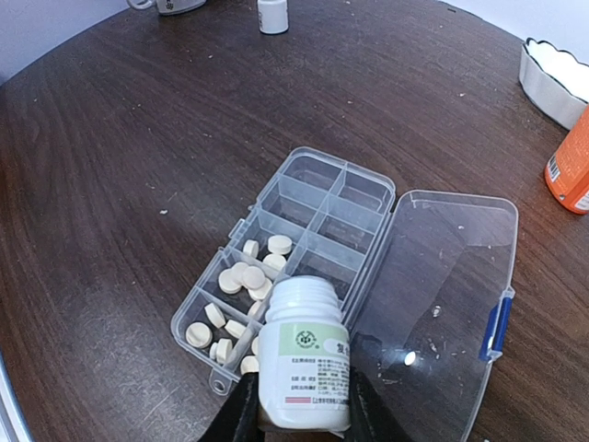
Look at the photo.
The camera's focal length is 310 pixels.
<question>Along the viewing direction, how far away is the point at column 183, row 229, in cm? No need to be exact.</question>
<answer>The range from the camera to the point at column 183, row 229 is 17 centimeters.</answer>
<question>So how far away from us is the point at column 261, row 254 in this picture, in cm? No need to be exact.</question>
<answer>The camera sees the point at column 261, row 254 at a depth of 16 centimeters.</answer>
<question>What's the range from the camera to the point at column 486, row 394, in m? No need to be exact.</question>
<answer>Measured from the camera, the point at column 486, row 394 is 0.12 meters away.</answer>
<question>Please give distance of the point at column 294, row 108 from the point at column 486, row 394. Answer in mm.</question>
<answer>The direct distance between the point at column 294, row 108 and the point at column 486, row 394 works out to 228 millimeters.</answer>
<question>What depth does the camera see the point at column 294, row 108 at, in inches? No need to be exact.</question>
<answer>Looking through the camera, the point at column 294, row 108 is about 9 inches away.</answer>
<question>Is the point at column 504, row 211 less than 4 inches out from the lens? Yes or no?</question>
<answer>No</answer>
